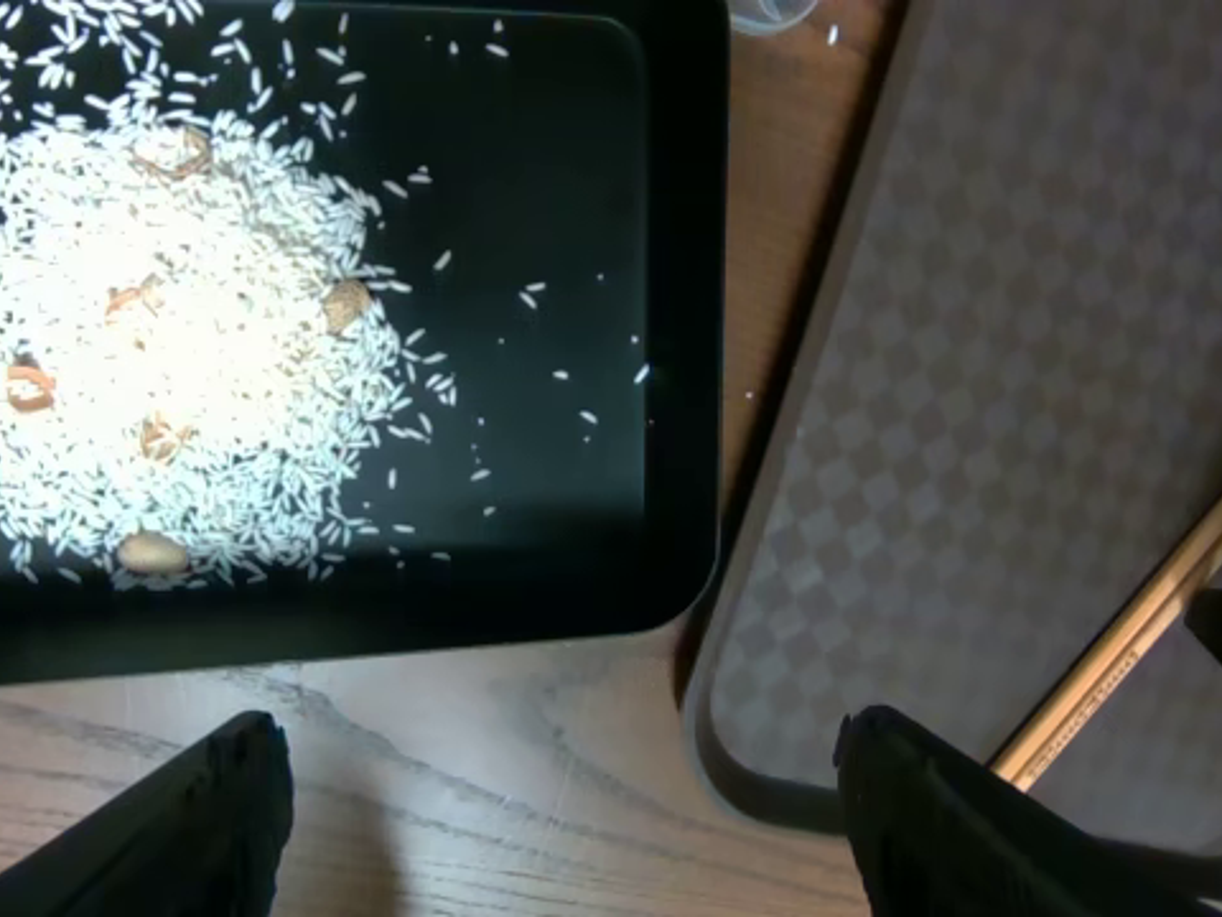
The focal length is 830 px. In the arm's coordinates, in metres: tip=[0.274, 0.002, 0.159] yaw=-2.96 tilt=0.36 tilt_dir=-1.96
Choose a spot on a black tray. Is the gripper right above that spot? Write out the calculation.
Black tray: at (566, 136)
Where the gripper would land: (448, 487)
Gap right in the image: about 0.036 m
Gap up in the image: about 0.105 m
Image right, in the arm's axes = (cos(yaw), sin(yaw)) = (cos(-2.96), sin(-2.96)) = (-0.984, -0.181)
Image up, in the arm's axes = (-sin(yaw), cos(yaw)) = (0.181, -0.984)
Move = gap right * image right + gap up * image up = 0.036 * (-0.984, -0.181) + 0.105 * (0.181, -0.984) = (-0.016, -0.110) m
Goal = tip + move = (0.274, 0.002) + (-0.016, -0.110) = (0.258, -0.108) m
Length of the move = sqrt((-0.016)^2 + (-0.110)^2) = 0.111 m
Lined up (within 0.02 m)? 0.111 >= 0.02, so no
